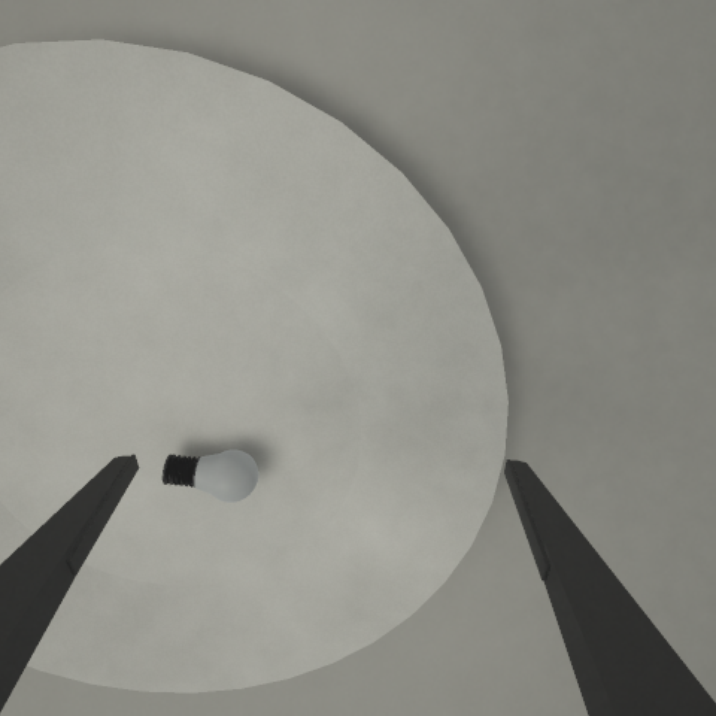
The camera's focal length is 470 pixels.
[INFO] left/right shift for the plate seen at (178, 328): Left 5.7 centimetres
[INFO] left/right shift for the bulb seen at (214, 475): Left 4.5 centimetres
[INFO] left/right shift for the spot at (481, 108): Right 4.9 centimetres
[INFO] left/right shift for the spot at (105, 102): Left 6.5 centimetres
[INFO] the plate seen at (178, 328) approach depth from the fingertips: 6.4 centimetres
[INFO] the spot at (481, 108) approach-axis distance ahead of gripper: 8.6 centimetres
